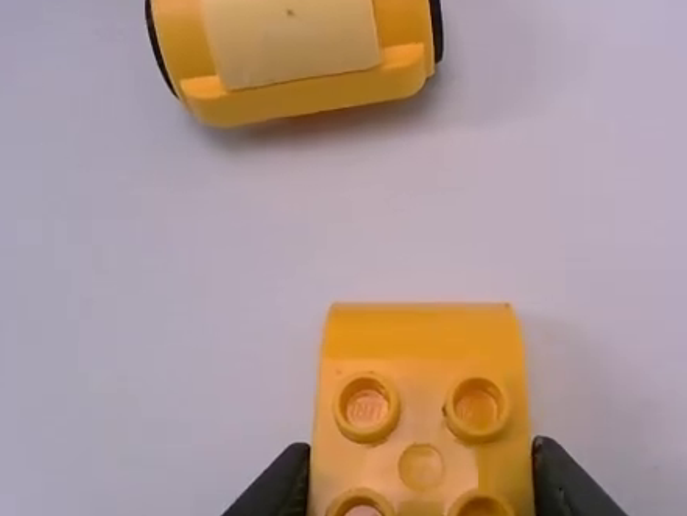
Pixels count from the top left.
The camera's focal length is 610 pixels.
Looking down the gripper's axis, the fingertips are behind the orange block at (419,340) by 7 millimetres.
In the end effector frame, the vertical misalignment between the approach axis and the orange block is 21 millimetres up.
